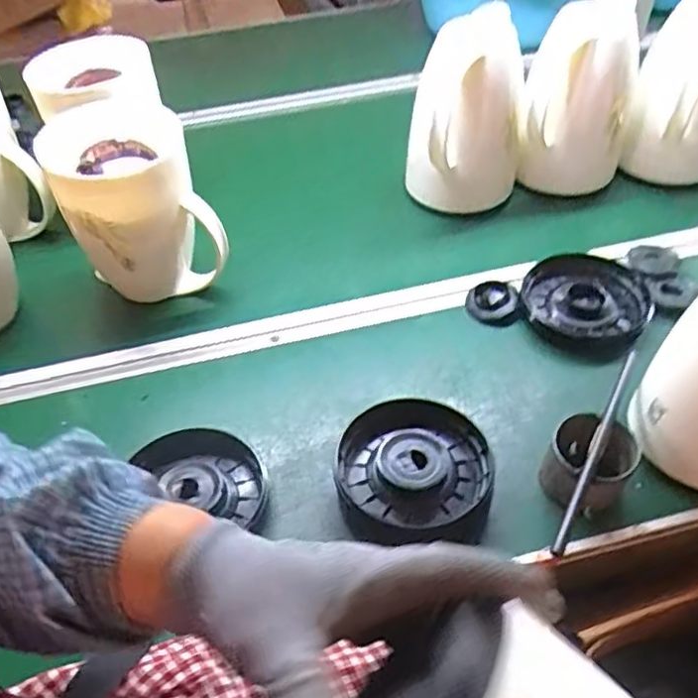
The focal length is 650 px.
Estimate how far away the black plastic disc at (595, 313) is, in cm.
72.2
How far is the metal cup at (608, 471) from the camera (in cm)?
57.2
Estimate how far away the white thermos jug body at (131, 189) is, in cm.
68.5
